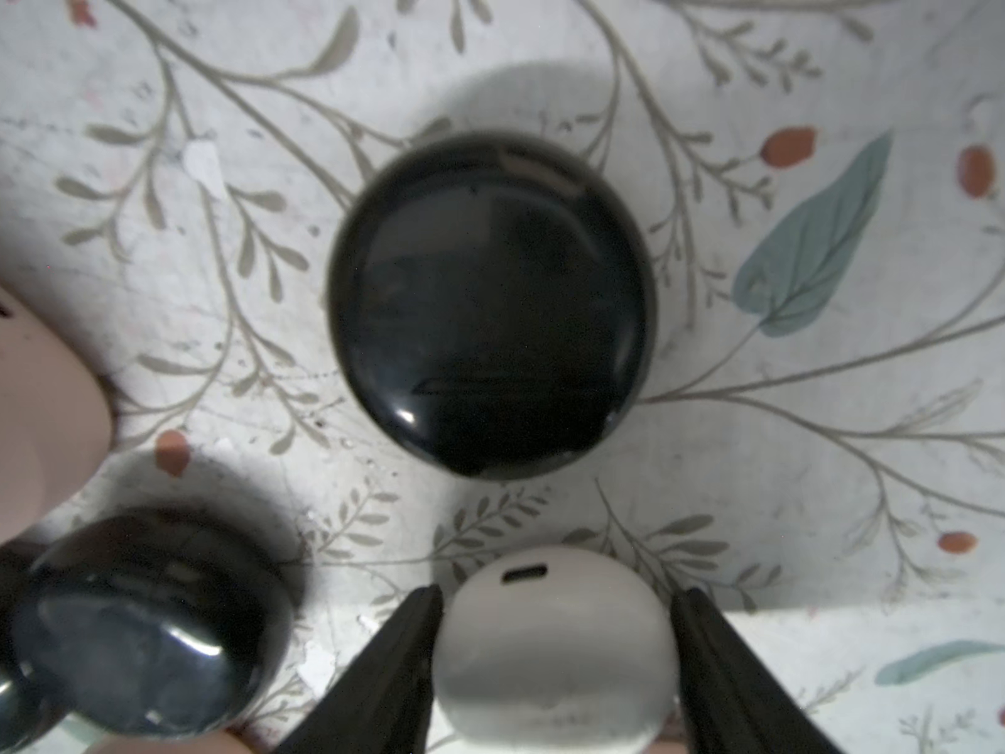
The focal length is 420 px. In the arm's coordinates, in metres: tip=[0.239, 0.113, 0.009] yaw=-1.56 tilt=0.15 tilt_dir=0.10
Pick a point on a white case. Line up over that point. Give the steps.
White case: at (549, 660)
Spot straight below the gripper: (563, 610)
Offset right in the picture ~ -0.002 m
Offset up in the picture ~ 0.007 m (measured in the arm's xy plane; from this camera angle, the point appears below the landing spot)
Picture right, in the arm's axes = (cos(yaw), sin(yaw)) = (cos(-1.56), sin(-1.56)) = (0.011, -1.000)
Picture up, in the arm's axes = (-sin(yaw), cos(yaw)) = (1.000, 0.011)
Move = offset right * picture right + offset up * picture up = -0.002 * (0.011, -1.000) + 0.007 * (1.000, 0.011) = (0.007, 0.002) m
Target = tip + move = (0.239, 0.113) + (0.007, 0.002) = (0.246, 0.115) m
Distance to move = sqrt(0.007**2 + 0.002**2) = 0.007 m
Lined up already (within 0.02 m)? 0.007 < 0.02, so yes
